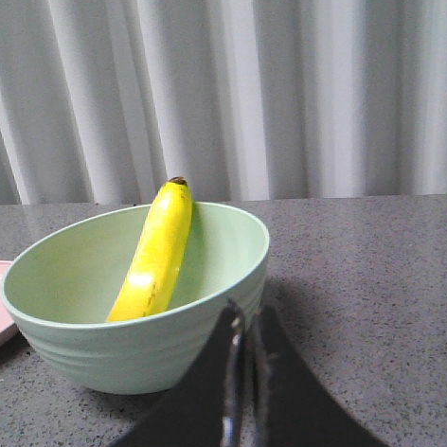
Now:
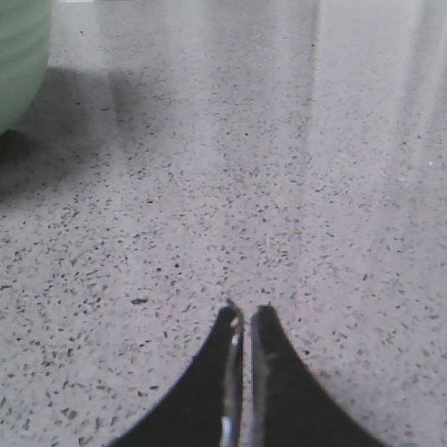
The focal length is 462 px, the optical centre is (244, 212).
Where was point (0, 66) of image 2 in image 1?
hidden
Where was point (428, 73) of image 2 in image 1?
out of view
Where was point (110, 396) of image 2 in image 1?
out of view
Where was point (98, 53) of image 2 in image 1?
[278, 260]
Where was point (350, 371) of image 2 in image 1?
out of view
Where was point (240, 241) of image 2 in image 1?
out of view
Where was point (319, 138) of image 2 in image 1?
out of view
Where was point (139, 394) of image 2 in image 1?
out of view
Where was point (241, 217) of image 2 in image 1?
out of view
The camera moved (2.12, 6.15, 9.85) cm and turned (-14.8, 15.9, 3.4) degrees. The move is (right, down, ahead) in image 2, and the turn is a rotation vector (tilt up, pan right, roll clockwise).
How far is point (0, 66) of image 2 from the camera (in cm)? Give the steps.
Match in image 1: hidden, so can't triangulate
Depth by eye ≈ 21.1 cm
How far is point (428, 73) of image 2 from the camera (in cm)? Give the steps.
Match in image 1: out of view, so can't triangulate
Depth by eye ≈ 36.8 cm
